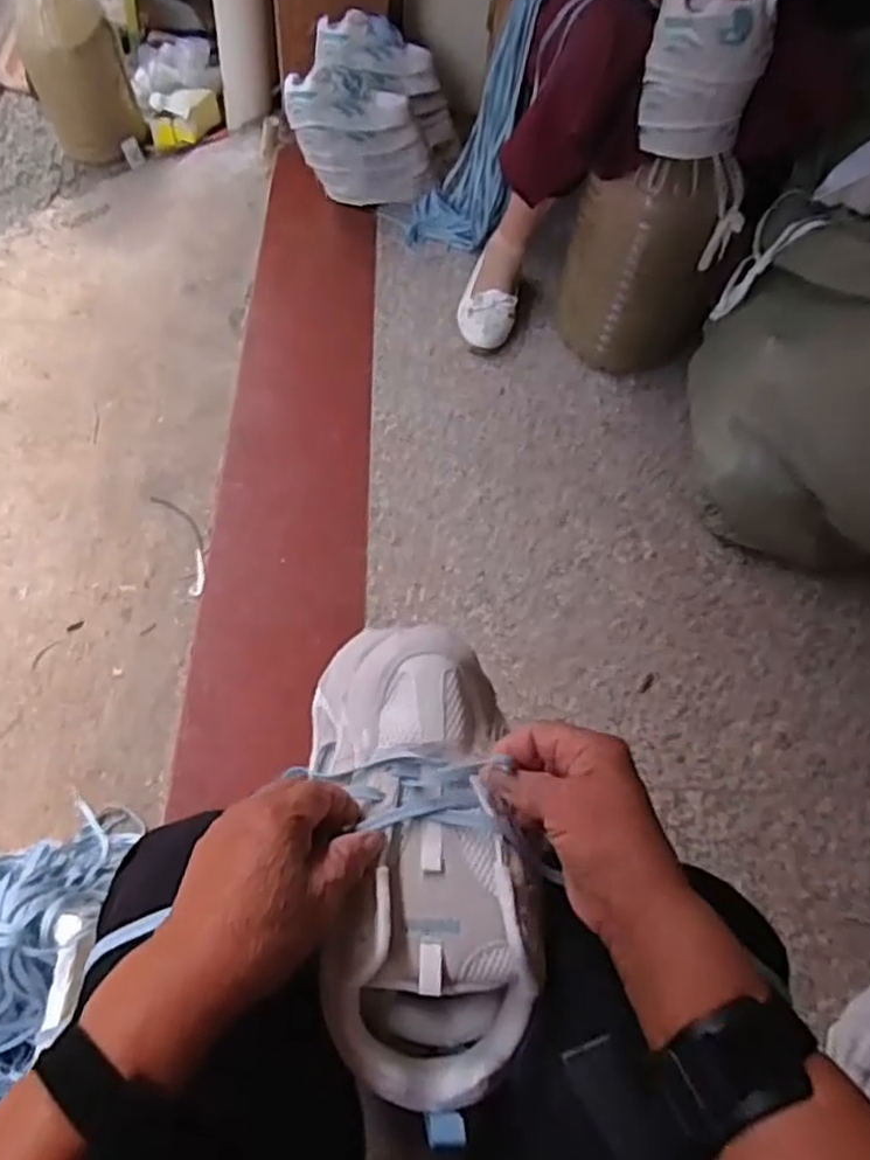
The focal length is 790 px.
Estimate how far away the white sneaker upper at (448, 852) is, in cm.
44.0
